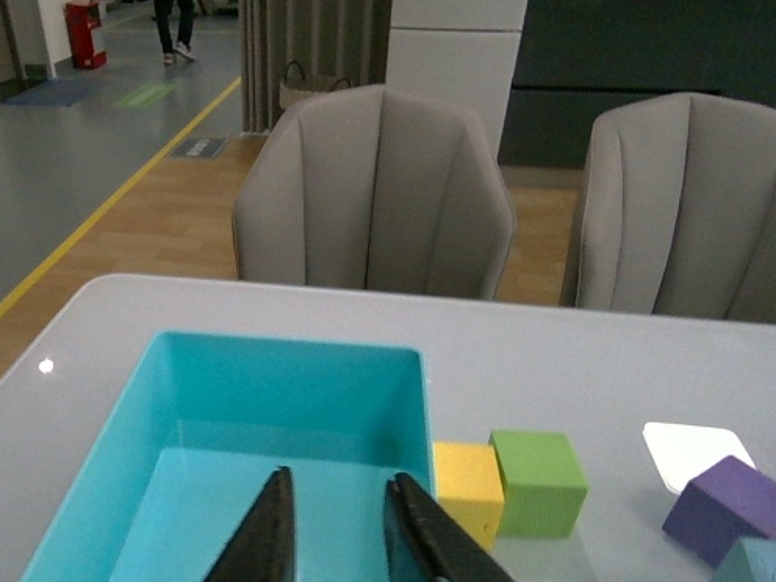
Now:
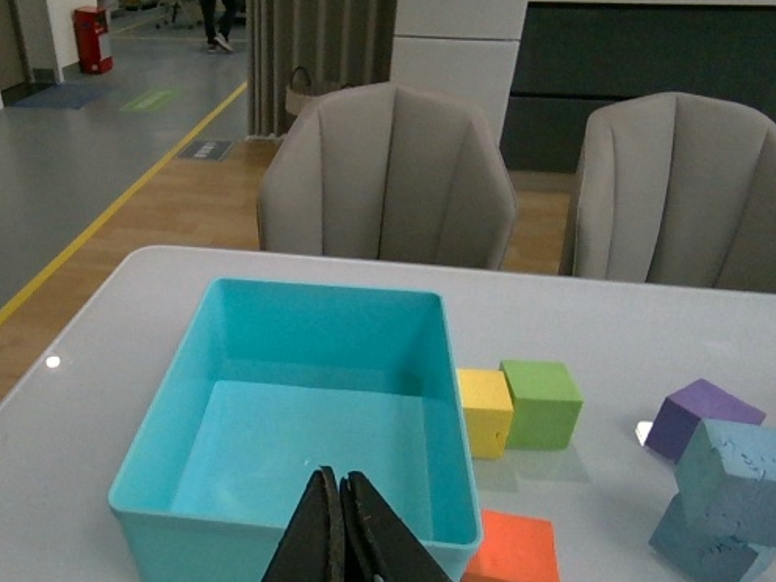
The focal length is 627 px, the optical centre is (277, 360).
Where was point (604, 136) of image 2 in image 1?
[611, 144]
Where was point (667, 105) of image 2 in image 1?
[680, 108]
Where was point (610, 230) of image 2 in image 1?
[620, 248]
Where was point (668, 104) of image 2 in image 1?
[682, 106]
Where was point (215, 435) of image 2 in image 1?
[154, 520]
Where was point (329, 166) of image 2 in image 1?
[307, 181]
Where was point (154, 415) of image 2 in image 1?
[58, 526]
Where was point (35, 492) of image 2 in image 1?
out of view
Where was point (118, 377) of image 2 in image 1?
[53, 441]
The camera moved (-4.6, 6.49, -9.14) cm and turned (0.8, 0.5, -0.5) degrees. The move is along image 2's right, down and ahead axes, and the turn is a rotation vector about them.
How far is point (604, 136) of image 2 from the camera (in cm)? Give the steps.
In image 1: (611, 144)
Lens distortion: small
Without the rotation = (611, 144) rotated by (-0.8, -0.5, 0.5) degrees = (604, 158)
Parallax in y = 158 − 136 = 22 px
Pixels from centre = 158 − 360 = -202 px
Depth = (focal length × move down − pixels from centre × move ahead) ÷ parallax = (627 × 6.49 − (-202) × (-9.14)) ÷ 22 = (4069.23 − 1846.28) ÷ 22 = 2222.95 ÷ 22 = 101.0 cm
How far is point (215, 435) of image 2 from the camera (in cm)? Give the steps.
In image 1: (154, 520)
Lens distortion: small
Without the rotation = (154, 520) rotated by (-0.8, -0.5, 0.5) degrees = (146, 529)
Parallax in y = 529 − 435 = 94 px
Pixels from centre = 529 − 360 = 169 px
Depth = (focal length × move down − pixels from centre × move ahead) ÷ parallax = (627 × 6.49 − 169 × (-9.14)) ÷ 94 = (4069.23 − (-1544.66)) ÷ 94 = 5613.89 ÷ 94 = 59.7 cm
